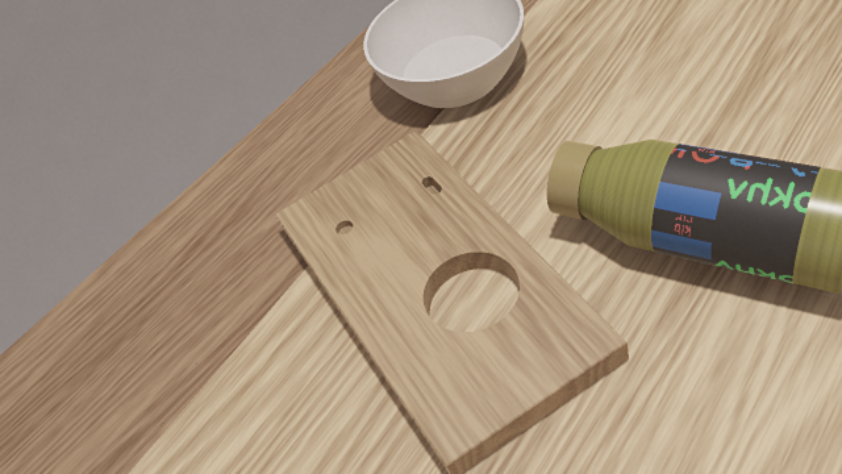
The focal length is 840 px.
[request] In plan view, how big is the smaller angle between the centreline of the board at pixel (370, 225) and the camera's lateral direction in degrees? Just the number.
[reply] 59
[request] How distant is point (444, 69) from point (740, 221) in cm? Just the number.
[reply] 19.1
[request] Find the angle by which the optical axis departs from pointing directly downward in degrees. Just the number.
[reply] 43
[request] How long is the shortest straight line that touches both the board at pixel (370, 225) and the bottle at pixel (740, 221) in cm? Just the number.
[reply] 1.5
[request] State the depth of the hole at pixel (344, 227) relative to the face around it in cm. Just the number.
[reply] 0.4
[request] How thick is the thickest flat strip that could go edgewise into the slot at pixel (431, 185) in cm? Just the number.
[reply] 0.6
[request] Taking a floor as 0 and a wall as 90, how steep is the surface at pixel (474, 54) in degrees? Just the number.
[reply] 0
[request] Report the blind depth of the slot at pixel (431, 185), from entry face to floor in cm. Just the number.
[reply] 0.6
